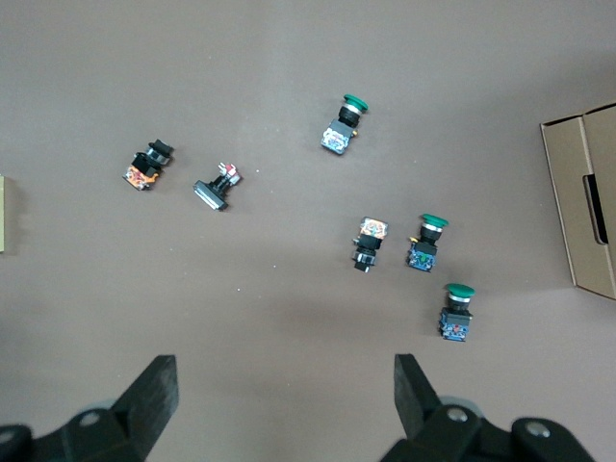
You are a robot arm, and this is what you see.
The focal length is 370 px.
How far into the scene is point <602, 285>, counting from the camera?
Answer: ~18.7 in
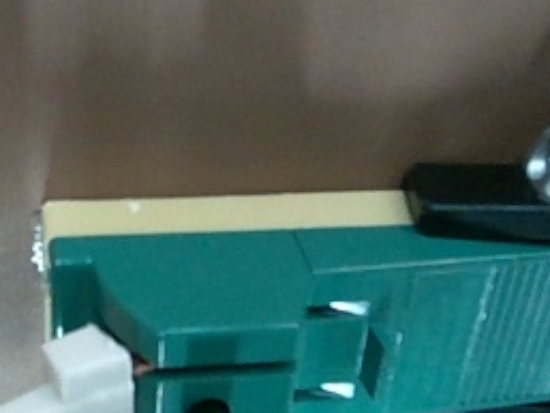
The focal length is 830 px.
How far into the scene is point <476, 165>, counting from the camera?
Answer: ~7.7 in
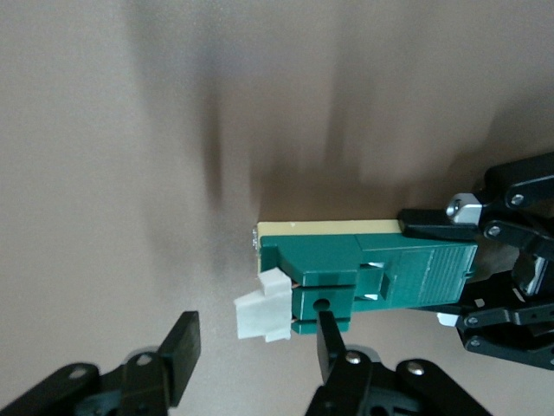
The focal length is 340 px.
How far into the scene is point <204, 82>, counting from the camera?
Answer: ~6.1 in
